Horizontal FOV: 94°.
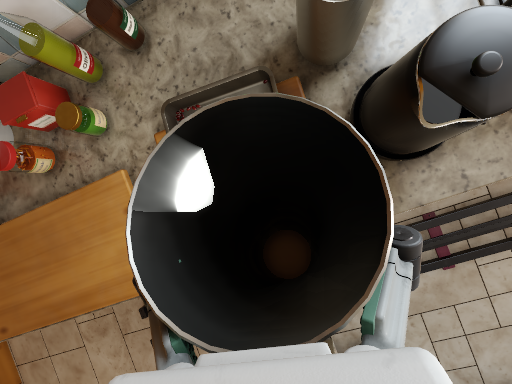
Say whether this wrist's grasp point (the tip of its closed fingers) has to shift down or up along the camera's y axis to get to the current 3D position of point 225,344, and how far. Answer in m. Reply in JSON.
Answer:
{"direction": "down", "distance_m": 0.031}

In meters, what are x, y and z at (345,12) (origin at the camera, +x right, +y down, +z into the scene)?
(0.124, -0.248, 0.330)

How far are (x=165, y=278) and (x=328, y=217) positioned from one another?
124 millimetres

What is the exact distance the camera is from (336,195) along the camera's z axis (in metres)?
0.142

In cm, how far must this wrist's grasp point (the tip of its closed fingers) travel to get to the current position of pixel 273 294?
7.4

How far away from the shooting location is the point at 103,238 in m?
0.585

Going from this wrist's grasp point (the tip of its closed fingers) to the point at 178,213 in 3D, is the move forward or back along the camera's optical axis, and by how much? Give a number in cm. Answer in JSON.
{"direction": "back", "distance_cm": 2.6}

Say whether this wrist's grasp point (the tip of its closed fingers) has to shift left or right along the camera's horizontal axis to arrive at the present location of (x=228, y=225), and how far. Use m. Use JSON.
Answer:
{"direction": "left", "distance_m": 0.033}

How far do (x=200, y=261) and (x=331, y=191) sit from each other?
91 mm

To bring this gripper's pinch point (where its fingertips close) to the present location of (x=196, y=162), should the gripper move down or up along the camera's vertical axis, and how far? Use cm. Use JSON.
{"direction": "up", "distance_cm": 3.5}

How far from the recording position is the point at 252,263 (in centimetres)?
28.5

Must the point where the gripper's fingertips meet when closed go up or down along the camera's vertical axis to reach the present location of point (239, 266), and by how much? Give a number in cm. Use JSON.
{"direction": "down", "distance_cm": 5.0}

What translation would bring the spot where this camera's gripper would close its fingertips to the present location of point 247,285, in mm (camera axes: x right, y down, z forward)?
(-16, 56, 37)

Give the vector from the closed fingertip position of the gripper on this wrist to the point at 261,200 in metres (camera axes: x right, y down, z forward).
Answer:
(-0.004, -0.011, 0.075)

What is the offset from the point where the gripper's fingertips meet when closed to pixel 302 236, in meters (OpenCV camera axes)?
(0.065, 0.052, 0.225)

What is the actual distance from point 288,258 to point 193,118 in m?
0.312

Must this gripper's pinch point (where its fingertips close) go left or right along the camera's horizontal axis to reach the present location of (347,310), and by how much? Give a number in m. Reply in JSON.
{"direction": "right", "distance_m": 0.019}

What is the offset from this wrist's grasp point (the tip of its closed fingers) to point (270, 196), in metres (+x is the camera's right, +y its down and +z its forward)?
(0.005, -0.015, 0.070)

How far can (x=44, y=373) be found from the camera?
1836 millimetres

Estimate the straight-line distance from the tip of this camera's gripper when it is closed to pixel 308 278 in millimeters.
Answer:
110
